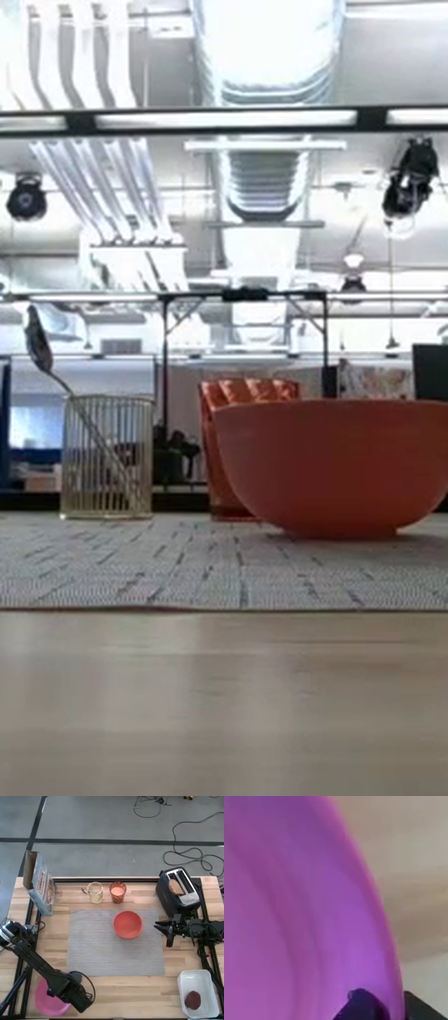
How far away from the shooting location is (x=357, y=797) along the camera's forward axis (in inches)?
4.38

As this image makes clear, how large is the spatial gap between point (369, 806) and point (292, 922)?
0.134 feet

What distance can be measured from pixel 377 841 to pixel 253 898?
4.0cm

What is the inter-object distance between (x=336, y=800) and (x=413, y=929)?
0.162ft

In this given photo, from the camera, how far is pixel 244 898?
0.392 ft

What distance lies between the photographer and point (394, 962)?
9.4cm

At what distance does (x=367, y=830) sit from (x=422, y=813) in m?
0.016

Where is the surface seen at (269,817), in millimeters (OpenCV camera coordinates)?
(-18, -24, 107)

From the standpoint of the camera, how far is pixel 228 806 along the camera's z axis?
0.353 ft

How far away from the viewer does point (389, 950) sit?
9.4 centimetres

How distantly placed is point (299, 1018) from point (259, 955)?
0.026 m

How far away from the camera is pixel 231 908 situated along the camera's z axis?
12.1 cm

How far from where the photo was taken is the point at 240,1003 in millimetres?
136

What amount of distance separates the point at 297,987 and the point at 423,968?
0.045 m

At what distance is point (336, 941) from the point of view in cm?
11.4

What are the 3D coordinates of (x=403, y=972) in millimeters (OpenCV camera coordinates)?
(24, 23, 139)

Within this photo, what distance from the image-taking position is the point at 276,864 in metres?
0.112

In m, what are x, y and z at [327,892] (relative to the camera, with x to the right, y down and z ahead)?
(-0.002, -0.004, 0.109)
